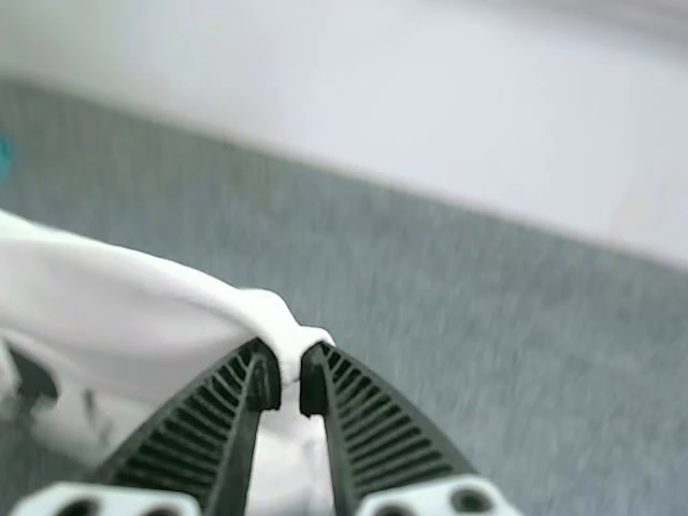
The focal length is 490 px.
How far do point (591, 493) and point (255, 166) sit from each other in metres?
0.483

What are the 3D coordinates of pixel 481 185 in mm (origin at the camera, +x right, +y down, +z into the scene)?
(171, -80, 576)

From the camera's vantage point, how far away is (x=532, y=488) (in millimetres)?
387

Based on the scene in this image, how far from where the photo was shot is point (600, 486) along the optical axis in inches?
15.50

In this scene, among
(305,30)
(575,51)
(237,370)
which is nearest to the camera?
(237,370)

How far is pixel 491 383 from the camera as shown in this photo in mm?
442

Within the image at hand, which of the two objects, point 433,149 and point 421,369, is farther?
point 433,149

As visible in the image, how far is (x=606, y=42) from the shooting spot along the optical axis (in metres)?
0.437

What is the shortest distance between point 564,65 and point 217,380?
475mm

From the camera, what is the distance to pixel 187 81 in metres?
0.599

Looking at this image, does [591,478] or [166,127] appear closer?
[591,478]

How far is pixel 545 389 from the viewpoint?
443mm

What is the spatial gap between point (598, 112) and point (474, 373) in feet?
0.927

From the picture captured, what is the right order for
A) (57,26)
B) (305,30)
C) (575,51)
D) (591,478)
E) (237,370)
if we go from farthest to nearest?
1. (57,26)
2. (305,30)
3. (575,51)
4. (591,478)
5. (237,370)

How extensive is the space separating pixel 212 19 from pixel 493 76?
30.8cm

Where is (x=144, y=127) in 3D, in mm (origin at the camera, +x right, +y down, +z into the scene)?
(-252, -166, 644)

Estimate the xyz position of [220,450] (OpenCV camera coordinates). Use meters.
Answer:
(-0.021, 0.036, 0.091)

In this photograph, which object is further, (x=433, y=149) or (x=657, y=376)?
(x=433, y=149)

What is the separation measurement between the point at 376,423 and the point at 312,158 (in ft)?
1.784

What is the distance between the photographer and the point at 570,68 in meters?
0.462

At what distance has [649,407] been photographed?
0.440 meters

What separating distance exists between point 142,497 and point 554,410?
0.432 meters

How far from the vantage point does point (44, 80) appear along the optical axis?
66.9 centimetres
